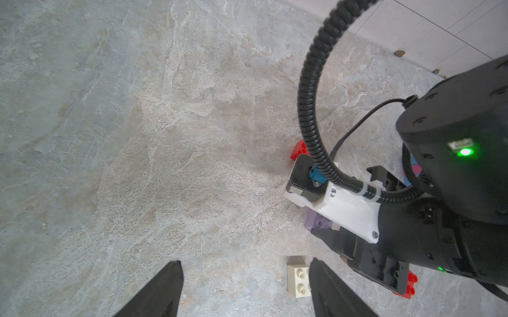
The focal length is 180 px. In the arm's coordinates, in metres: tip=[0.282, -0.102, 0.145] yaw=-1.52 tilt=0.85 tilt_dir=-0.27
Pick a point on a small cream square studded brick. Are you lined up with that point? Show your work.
Small cream square studded brick: pixel (298, 280)
Where the gripper would land if lowered vertically: (210, 246)
Gap right in the picture ≈ 0.107 m
Gap up in the picture ≈ -0.038 m
Picture right, in the arm's axes = (cos(yaw), sin(yaw)) = (cos(-1.52), sin(-1.52)) = (0.051, -0.999)
Picture up, in the arm's axes = (-sin(yaw), cos(yaw)) = (0.999, 0.051)
Move = gap right * picture right + gap up * picture up = 0.107 * (0.051, -0.999) + (-0.038) * (0.999, 0.051) = (-0.033, -0.109) m
New position = tip + move = (0.282, -0.102) + (-0.033, -0.109) = (0.249, -0.211) m
Length of the move = sqrt((-0.033)^2 + (-0.109)^2) = 0.114 m
Lined up (within 0.02 m)? 0.114 >= 0.02, so no
